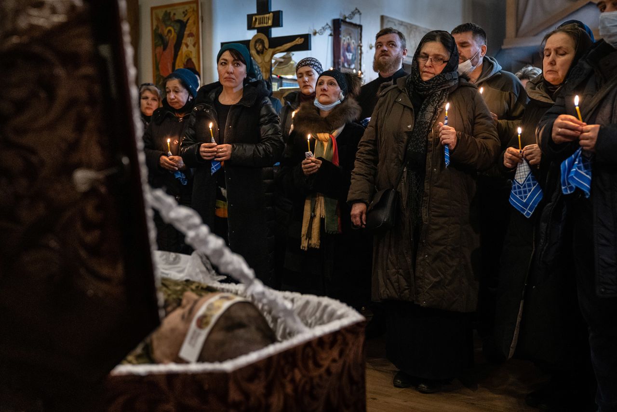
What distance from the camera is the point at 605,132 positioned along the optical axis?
2043 millimetres

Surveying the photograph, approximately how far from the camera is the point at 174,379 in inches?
31.4

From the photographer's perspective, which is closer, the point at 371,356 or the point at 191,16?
the point at 371,356

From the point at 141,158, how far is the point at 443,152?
6.96ft

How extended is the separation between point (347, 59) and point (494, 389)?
6352 millimetres

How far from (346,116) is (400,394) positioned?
5.41 ft

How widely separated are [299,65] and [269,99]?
55 centimetres

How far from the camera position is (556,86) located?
8.70ft

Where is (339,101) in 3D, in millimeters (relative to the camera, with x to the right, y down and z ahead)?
(193, -660, 3662)

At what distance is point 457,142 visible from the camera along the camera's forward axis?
258 cm

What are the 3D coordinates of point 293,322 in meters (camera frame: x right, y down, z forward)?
(-0.03, 0.20, 1.01)

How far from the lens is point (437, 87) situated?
2760mm

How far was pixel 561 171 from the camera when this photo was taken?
222 cm

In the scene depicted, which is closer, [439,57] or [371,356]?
[439,57]

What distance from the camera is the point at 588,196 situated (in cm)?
211

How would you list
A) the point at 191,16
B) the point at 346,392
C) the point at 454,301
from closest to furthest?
the point at 346,392 < the point at 454,301 < the point at 191,16

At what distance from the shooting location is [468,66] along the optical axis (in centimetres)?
324

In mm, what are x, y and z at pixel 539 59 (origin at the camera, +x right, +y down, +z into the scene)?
(3607, -2283, 9078)

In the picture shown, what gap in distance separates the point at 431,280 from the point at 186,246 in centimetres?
177

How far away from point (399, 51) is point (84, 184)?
11.7 feet

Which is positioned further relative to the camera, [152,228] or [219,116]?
[219,116]

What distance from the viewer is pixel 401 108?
2846 mm

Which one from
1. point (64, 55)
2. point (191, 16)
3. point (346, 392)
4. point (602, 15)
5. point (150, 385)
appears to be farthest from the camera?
point (191, 16)
